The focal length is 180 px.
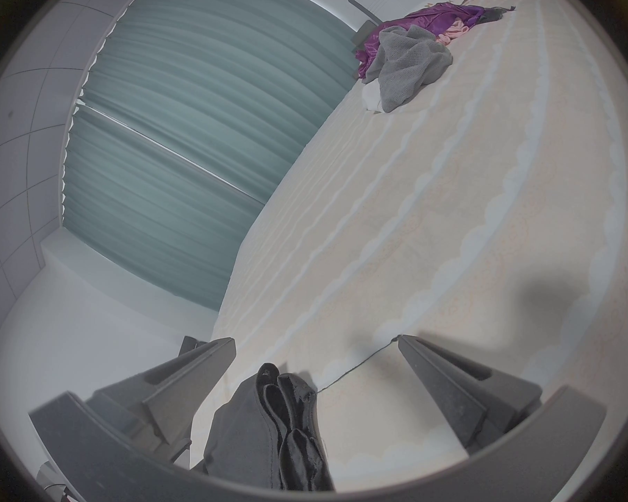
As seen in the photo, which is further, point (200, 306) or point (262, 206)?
point (200, 306)

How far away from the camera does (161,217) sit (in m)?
1.41

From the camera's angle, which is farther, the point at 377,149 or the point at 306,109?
the point at 306,109

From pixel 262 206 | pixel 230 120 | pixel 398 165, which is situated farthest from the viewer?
pixel 262 206

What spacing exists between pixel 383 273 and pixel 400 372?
0.08 m

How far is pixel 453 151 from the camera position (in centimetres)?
12.8

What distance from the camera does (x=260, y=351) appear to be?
0.26 meters

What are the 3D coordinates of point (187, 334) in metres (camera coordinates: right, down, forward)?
(-1.455, 0.969, 1.696)

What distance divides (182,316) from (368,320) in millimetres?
2431

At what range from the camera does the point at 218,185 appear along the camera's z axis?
138.1 cm

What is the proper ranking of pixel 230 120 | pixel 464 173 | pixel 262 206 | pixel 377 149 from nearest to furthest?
pixel 464 173
pixel 377 149
pixel 230 120
pixel 262 206

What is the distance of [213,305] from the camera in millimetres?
2100

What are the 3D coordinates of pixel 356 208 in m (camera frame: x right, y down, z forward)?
(0.054, -0.055, 0.226)

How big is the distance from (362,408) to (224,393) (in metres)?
0.35

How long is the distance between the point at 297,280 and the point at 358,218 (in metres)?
0.13

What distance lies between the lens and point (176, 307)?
71.08 inches

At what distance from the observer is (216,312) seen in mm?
2127

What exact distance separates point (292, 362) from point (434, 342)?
0.15m

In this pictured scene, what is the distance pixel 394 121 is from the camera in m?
0.24

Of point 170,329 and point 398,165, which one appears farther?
point 170,329

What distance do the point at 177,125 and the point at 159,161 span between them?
13.85 inches

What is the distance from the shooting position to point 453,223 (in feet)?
0.36

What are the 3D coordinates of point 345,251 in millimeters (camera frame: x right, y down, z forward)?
(36, 1, 205)
